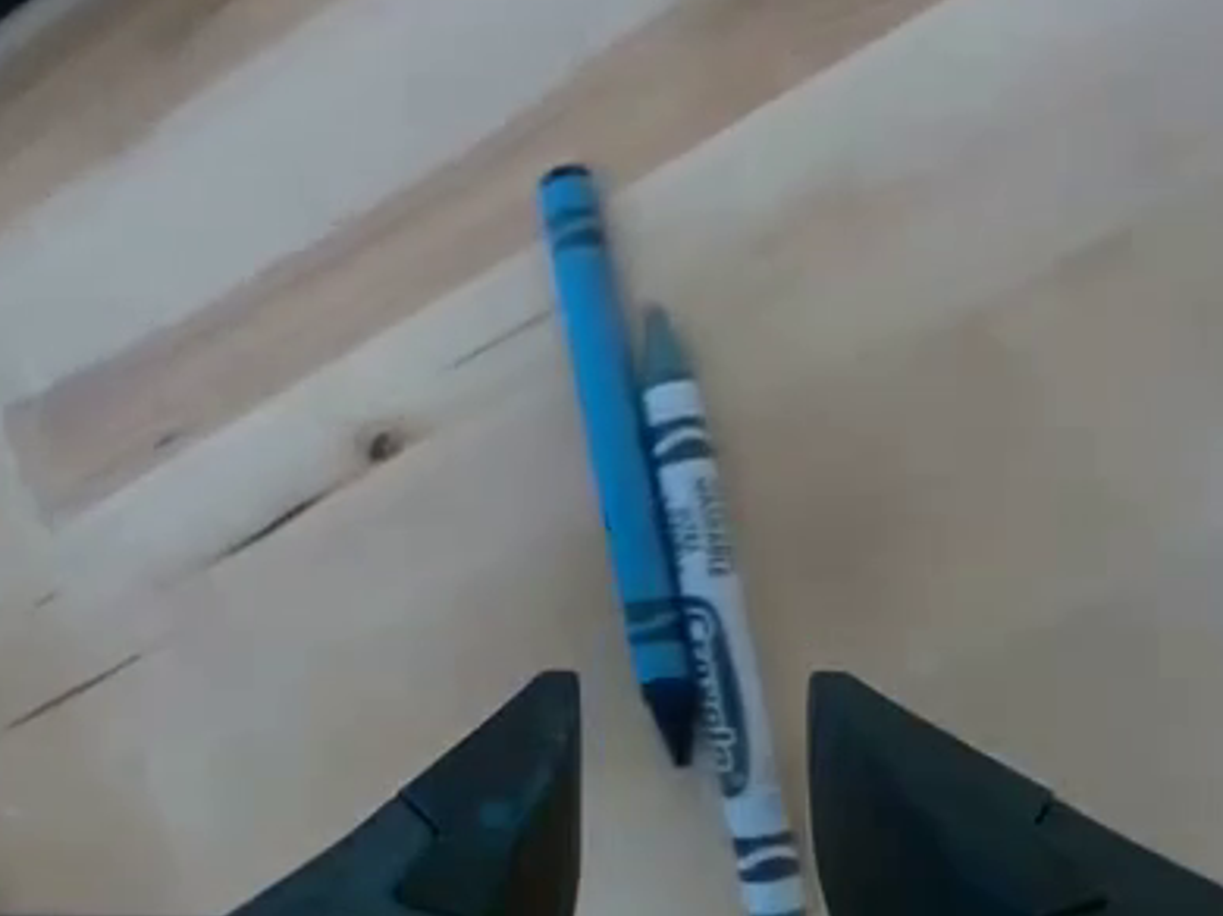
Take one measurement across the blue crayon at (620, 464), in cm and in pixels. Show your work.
Real size ≈ 9.1 cm
Endpoints: (564, 168), (678, 763)
Size in the image = √((678 - 564)² + (763 - 168)²) = 606 px
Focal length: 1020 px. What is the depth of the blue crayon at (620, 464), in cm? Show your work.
Depth = focal length · real size / size in the image = 1020 · 9.1 / 606 = 15.3 cm
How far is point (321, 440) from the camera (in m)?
0.168
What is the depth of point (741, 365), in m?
0.152
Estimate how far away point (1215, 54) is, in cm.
13.8
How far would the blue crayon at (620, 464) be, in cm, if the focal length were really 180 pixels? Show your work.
Depth = focal length · real size / size in the image = 180 · 9.1 / 606 = 2.7 cm
